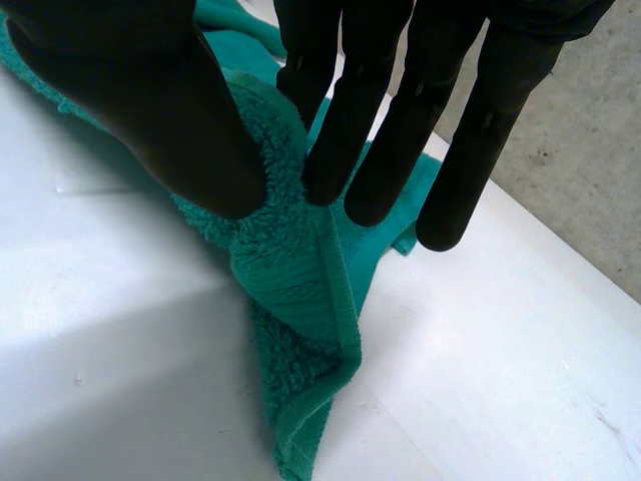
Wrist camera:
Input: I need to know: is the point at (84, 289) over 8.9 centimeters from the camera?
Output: Yes
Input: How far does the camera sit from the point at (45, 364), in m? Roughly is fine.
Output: 0.12 meters or so.
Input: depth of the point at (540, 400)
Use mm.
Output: I'd say 238 millimeters.
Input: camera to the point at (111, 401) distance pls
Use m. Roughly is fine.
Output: It's 0.12 meters away.
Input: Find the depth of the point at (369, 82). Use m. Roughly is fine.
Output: The point at (369, 82) sits about 0.13 meters away.
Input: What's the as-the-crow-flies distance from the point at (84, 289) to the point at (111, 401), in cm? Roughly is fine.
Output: Estimated: 4 centimeters.
